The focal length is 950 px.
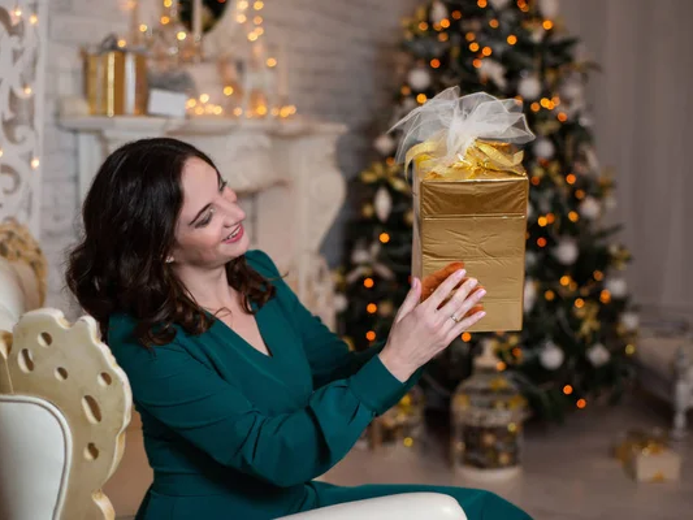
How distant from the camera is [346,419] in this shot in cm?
151

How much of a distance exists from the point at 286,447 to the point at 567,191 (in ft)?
8.67

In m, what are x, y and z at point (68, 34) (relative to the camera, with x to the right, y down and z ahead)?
(-0.85, -0.69, 2.92)

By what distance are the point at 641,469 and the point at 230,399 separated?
2.37m

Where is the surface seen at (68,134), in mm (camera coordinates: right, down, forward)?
(-864, -390, 2953)

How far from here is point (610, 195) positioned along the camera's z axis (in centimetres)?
402

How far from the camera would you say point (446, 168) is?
149 centimetres

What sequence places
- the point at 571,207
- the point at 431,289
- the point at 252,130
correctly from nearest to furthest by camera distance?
the point at 431,289, the point at 252,130, the point at 571,207

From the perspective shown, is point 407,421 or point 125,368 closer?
point 125,368

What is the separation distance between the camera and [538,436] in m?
4.00

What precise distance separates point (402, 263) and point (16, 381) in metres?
2.78

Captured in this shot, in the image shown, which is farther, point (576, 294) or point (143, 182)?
point (576, 294)

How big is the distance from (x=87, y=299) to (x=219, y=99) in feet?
6.18

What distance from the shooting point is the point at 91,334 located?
116 centimetres

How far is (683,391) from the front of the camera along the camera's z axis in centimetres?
388

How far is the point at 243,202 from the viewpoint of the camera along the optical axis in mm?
3843

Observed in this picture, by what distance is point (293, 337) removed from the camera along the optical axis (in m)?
1.84

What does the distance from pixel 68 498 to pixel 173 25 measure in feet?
7.55

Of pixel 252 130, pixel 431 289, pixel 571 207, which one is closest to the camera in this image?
pixel 431 289

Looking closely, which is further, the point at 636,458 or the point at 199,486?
the point at 636,458

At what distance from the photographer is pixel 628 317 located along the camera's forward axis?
4.04m

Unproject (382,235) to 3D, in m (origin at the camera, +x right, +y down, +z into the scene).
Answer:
(0.15, -0.10, 3.91)

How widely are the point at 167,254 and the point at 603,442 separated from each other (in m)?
2.77
